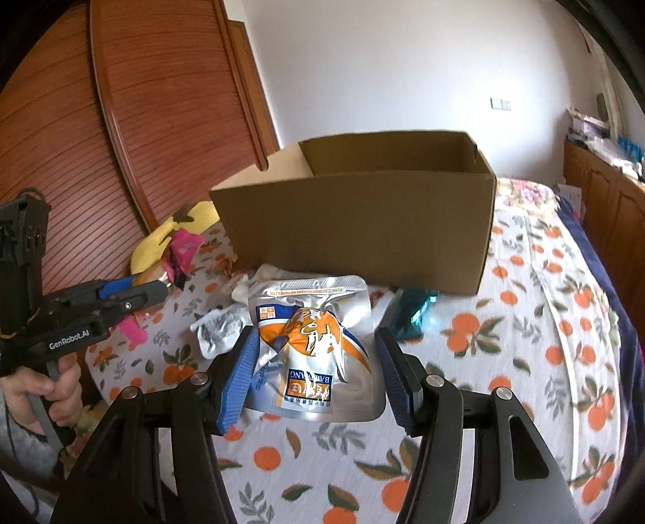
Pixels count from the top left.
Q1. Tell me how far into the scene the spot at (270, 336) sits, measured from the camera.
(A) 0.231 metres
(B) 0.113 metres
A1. (B)

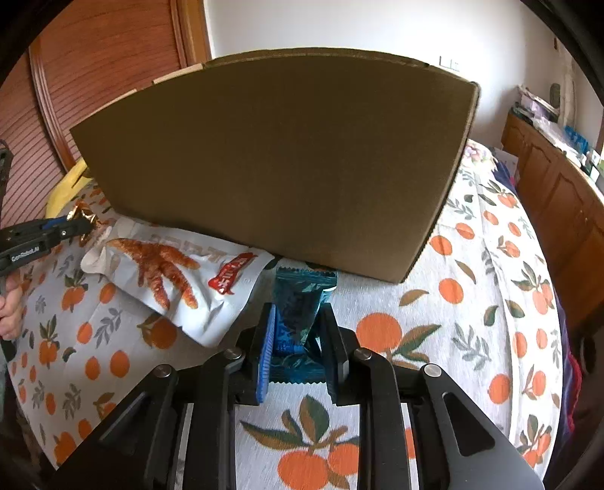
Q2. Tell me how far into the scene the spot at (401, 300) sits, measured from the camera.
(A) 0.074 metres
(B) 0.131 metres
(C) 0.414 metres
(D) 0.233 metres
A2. (B)

